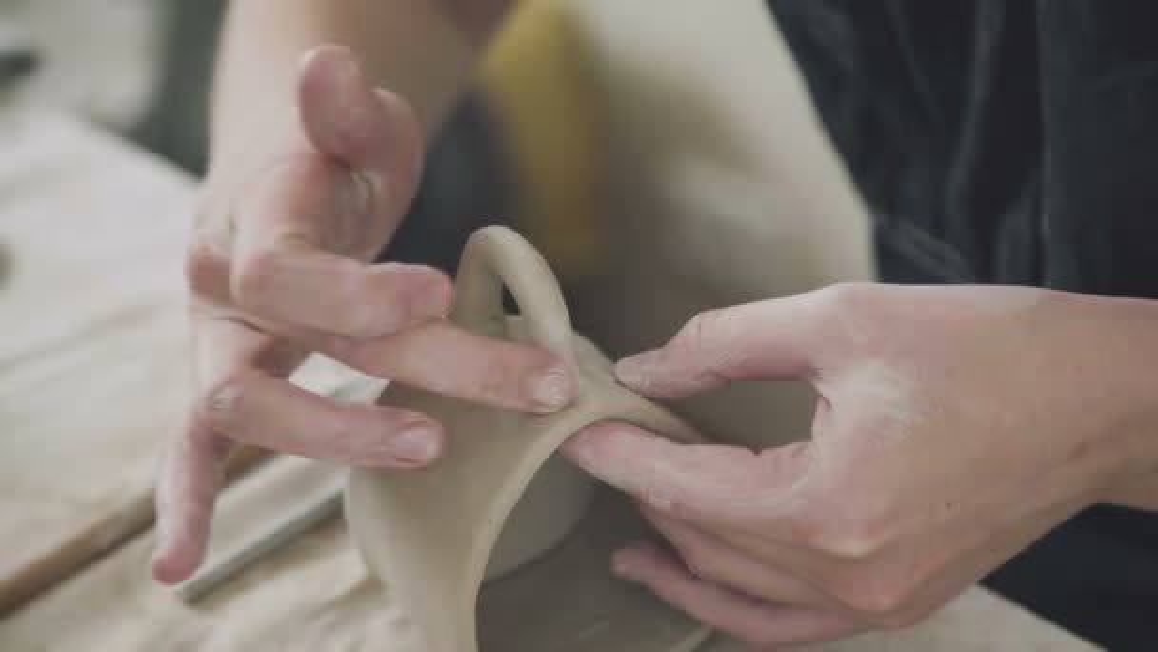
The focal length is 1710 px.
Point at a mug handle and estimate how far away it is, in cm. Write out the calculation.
Location: (522, 283)
Edge pixels: (465, 246), (574, 353)
Apparent size = √((574 - 465)² + (353 - 246)²) = 153 px
Physical size ≈ 4.2 cm
Distance from the camera = focal length × physical size / apparent size = 1710 × 4.2 / 153 = 46.9 cm
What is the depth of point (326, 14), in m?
0.614
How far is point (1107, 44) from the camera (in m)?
0.496
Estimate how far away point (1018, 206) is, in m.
0.572
